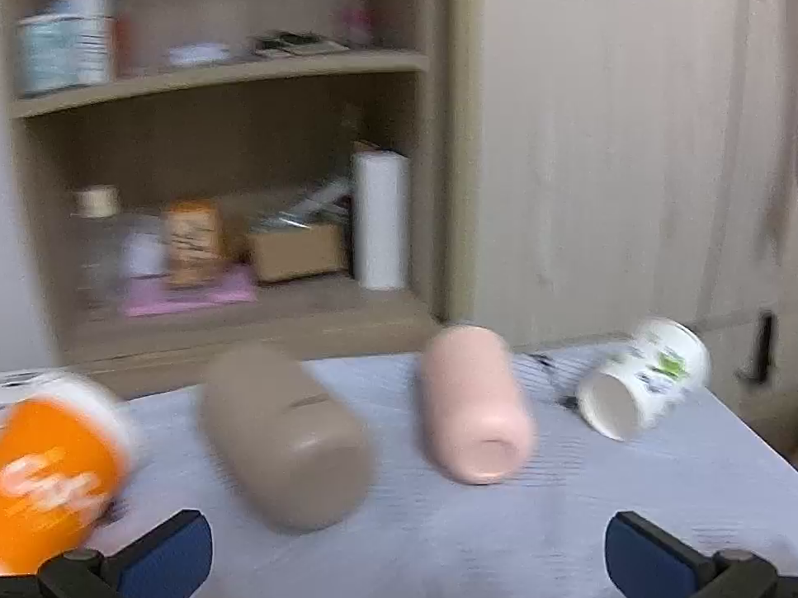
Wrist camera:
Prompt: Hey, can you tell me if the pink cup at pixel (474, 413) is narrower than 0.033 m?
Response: no

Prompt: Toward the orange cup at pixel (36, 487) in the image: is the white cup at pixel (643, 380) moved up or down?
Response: down

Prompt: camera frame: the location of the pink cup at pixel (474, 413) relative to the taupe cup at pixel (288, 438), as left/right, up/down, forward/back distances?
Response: right 0.100 m / up 0.010 m / forward 0.048 m

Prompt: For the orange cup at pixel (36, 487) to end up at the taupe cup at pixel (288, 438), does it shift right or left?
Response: right

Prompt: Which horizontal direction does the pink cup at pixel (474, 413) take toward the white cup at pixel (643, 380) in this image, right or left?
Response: right

